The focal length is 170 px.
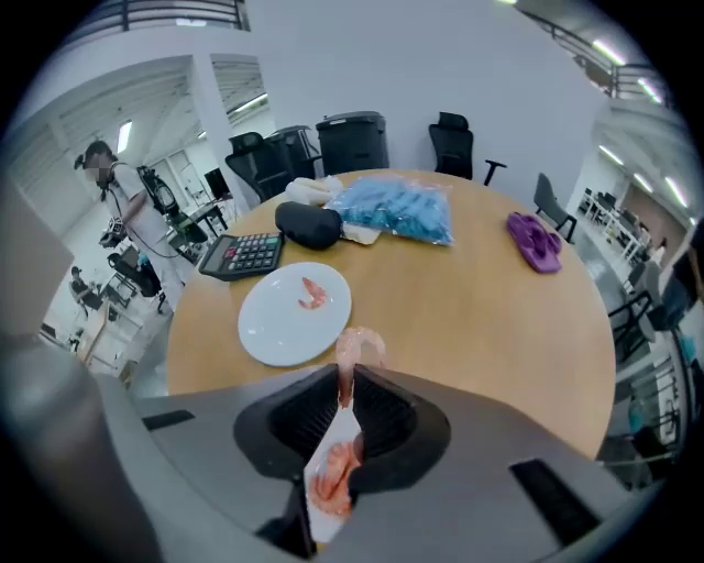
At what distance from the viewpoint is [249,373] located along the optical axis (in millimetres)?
161

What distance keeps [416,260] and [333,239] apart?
0.433 ft

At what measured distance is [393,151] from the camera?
1.51 metres

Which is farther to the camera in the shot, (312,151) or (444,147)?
(312,151)

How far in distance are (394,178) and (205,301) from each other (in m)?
0.48

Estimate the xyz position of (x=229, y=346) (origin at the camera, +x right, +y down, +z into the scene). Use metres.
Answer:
(-0.157, 0.082, 0.183)

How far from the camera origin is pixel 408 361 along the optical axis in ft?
0.51

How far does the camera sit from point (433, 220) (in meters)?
0.26

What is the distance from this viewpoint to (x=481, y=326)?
0.541ft

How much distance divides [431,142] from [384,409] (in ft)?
7.16

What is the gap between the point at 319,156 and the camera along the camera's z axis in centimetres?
124.2

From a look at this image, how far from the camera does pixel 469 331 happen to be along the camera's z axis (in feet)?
0.54

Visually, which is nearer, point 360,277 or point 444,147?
point 360,277

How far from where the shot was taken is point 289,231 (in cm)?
27.8

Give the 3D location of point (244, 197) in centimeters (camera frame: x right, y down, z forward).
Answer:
(-131.7, -110.8, 176.3)

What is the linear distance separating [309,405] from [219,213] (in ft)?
7.85

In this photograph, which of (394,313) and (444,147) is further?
(444,147)

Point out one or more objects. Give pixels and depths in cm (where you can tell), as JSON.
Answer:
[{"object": "pale pink shrimp", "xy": [358, 345]}, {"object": "white plate", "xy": [275, 329], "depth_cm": 19.1}]
